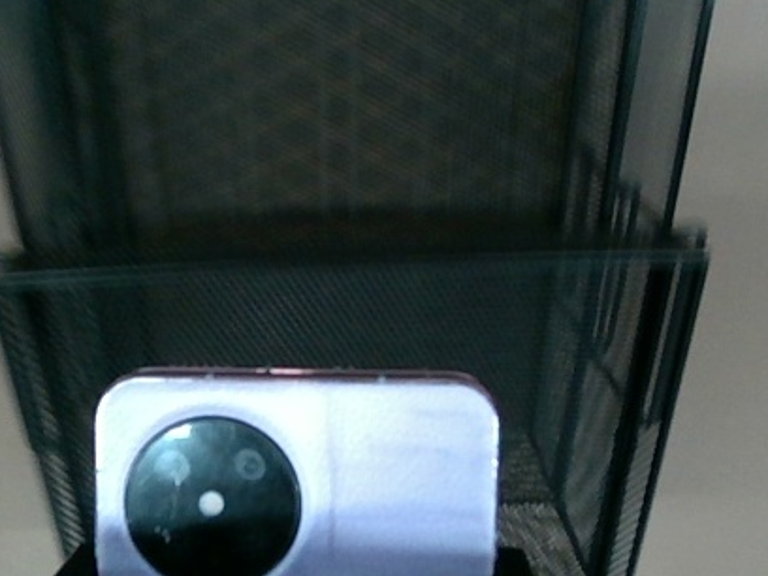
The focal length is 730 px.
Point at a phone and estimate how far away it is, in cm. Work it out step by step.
Pixel: (298, 520)
Edge pixels: (98, 563), (492, 563)
Size in the image = 492 - 98 = 394 px
Actual size ≈ 7.3 cm
Depth = focal length · actual size / size in the image = 730 · 7.3 / 394 = 13.5 cm
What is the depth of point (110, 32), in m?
0.35
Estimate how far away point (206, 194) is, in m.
0.39
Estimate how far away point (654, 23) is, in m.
0.28
